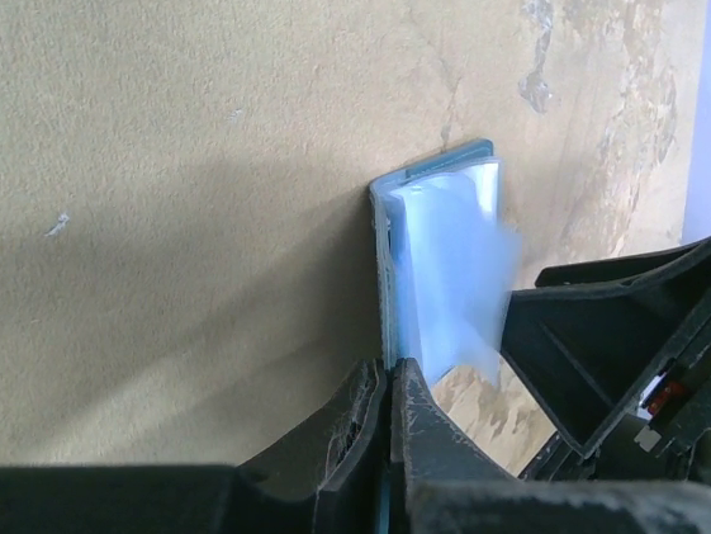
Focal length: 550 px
Please report the distance between the lens and pixel (469,253). (in cm) Roughly is fine.
20 centimeters
Does the camera see pixel (649,1) from a shorter distance than pixel (368,109)? Reply YES or NO.
NO
Which is more close to camera, pixel (468,269) or pixel (548,201)?
Pixel (468,269)
Please report the distance between the lens and pixel (672,102). (in cm) Roughly is fine.
46 centimeters
Could you tell me how far apart pixel (368,109) and pixel (468,269) really are (cm)? Roughly is fine.
7 centimeters
Could you estimate how far pixel (236,179) is from the camera (cm)? Roughly is fine.
16 centimeters
